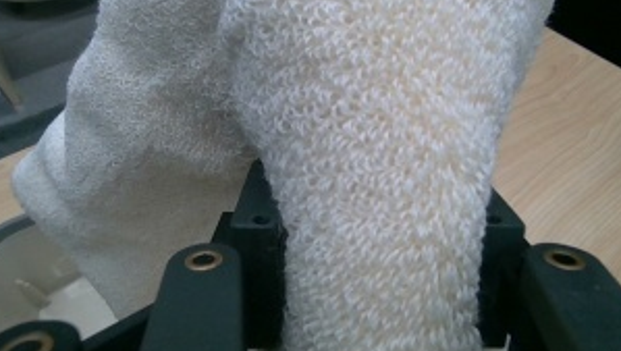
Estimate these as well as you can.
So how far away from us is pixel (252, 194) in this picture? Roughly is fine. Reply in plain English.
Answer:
Depth: 3 inches.
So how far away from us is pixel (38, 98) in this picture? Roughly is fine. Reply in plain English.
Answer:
Depth: 54 inches.
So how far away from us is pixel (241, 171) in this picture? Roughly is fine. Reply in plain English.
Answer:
Depth: 5 inches.
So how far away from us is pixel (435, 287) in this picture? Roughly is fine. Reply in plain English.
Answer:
Depth: 3 inches.
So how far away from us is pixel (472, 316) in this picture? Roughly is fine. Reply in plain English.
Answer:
Depth: 3 inches.
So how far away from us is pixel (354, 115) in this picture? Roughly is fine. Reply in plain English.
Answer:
Depth: 3 inches.
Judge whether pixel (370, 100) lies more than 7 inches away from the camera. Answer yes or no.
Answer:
no
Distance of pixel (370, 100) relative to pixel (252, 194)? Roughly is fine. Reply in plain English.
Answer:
Close to 1 inch.
